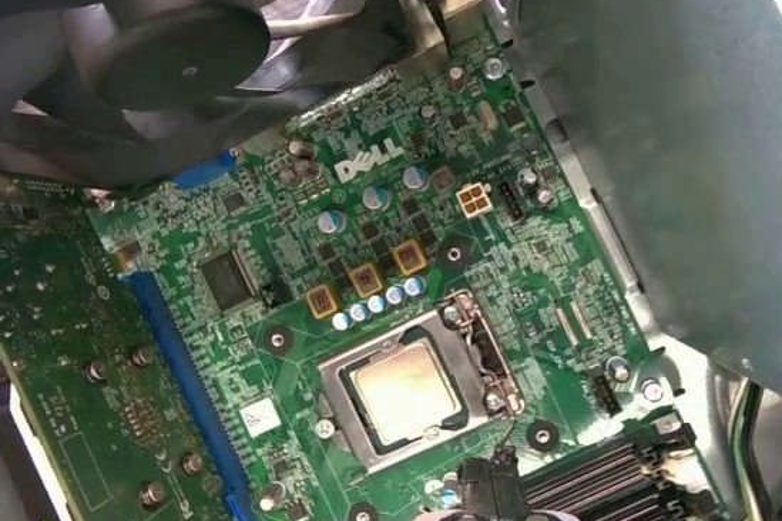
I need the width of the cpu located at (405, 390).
It measures about 34 mm.
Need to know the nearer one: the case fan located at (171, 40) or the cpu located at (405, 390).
That's the case fan.
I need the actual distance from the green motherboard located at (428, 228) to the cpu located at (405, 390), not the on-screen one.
I'd say 61 mm.
